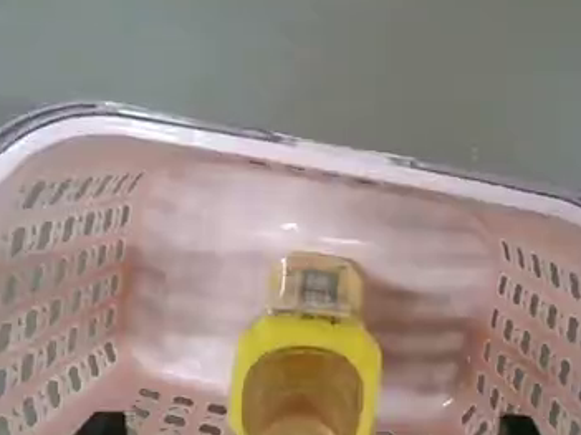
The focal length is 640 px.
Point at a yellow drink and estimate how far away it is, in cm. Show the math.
Position in the image: (307, 381)
Endpoints: (233, 361), (379, 385)
Span in pixels = √((379 − 233)² + (385 − 361)²) = 148 px
Real span ≈ 6.0 cm
Distance from the camera = focal length × real span ÷ span in pixels = 640 × 6.0 ÷ 148 = 25.9 cm
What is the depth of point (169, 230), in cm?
41.8
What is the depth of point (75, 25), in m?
0.407
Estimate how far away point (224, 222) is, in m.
0.419
